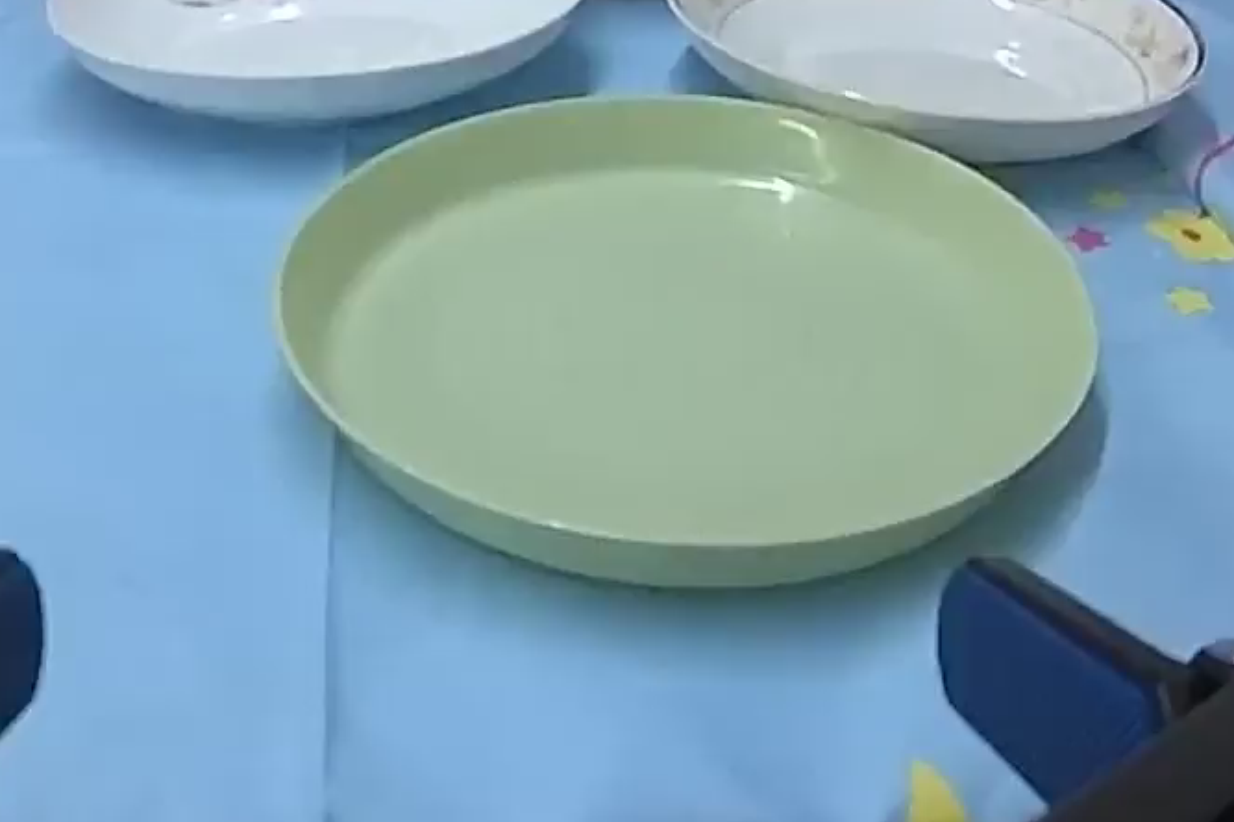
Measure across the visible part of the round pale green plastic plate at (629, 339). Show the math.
Actual span ≈ 17.2 cm
Opposite edges: (282, 343), (1096, 343)
Span in pixels = 1096 - 282 = 814 px
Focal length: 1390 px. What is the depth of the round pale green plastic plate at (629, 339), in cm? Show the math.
Distance from the camera = focal length · actual span / span in pixels = 1390 · 17.2 / 814 = 29.4 cm
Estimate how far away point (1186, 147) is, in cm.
38.2
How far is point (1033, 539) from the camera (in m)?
0.245
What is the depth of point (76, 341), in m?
0.307
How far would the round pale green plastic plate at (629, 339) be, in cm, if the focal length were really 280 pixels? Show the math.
Distance from the camera = focal length · actual span / span in pixels = 280 · 17.2 / 814 = 5.9 cm
